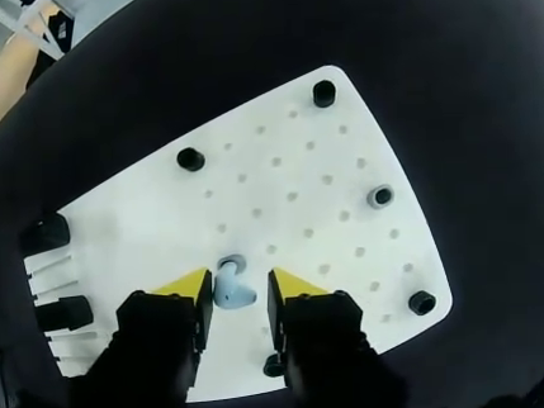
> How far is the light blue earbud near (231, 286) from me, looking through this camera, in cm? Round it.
Approx. 10 cm
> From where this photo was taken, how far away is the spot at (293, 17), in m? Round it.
Approx. 0.15 m
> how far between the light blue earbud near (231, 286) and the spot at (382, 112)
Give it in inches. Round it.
Approx. 5 in
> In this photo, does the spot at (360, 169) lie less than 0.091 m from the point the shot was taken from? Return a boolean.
False
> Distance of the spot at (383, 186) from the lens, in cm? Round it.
Approx. 12 cm
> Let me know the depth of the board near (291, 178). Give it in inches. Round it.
Approx. 5 in
